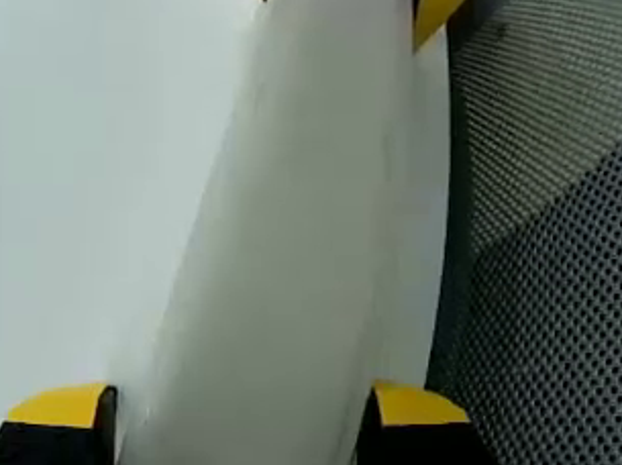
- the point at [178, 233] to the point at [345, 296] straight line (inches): 2.4
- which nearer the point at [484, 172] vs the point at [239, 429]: point at [239, 429]
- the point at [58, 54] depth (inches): 6.1
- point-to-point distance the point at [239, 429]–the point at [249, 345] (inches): 0.8
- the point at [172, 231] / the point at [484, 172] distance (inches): 4.9
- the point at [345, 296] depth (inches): 4.3
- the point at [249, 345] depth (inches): 3.9
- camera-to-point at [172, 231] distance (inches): 5.4
